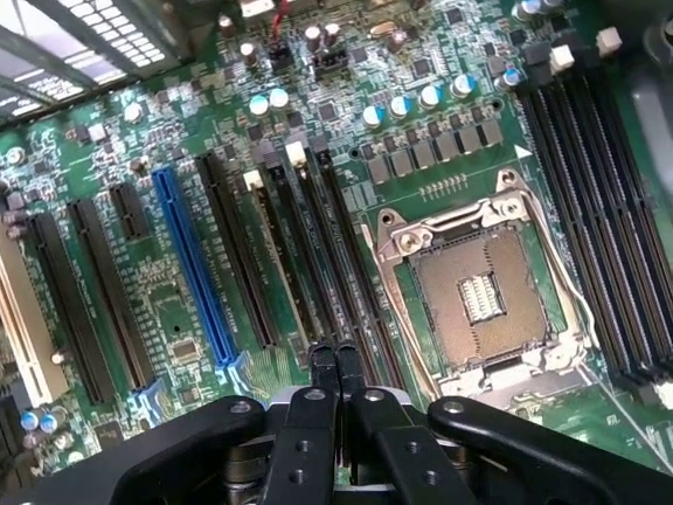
<question>To pick up the bare CPU socket, how wide is it across?
A) 2.3 cm
B) 4.7 cm
C) 9.8 cm</question>
<answer>B</answer>
<question>Distance of the bare CPU socket from the lens?
A) 168.2 cm
B) 83.2 cm
C) 41.2 cm
D) 20.4 cm</question>
<answer>D</answer>
